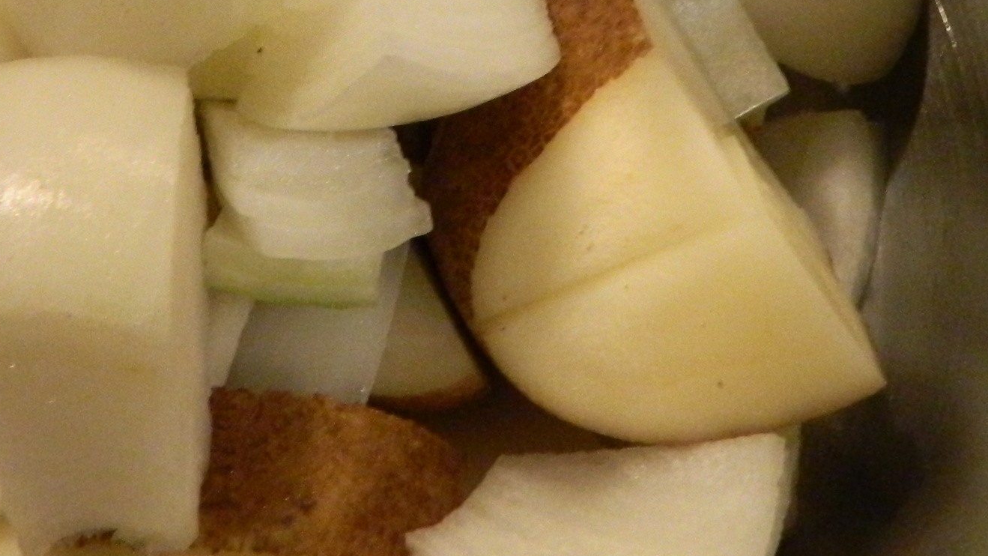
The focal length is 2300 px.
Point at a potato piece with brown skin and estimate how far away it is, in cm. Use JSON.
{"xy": [326, 494], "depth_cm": 21.0}
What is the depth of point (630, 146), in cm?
22.1
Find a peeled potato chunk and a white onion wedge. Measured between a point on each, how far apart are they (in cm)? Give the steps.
Peeled potato chunk: pixel (634, 232), depth ≈ 21.9 cm
White onion wedge: pixel (79, 291), depth ≈ 19.3 cm
Offset across the image ≈ 5.1 cm
Depth offset = 21.9 − 19.3 = 2.6 cm
Straight-line distance = √(offset across the image² + depth offset²) = √(5.1² + 2.6²) = 5.7 cm
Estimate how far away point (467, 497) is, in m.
0.225
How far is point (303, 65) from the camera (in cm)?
22.4
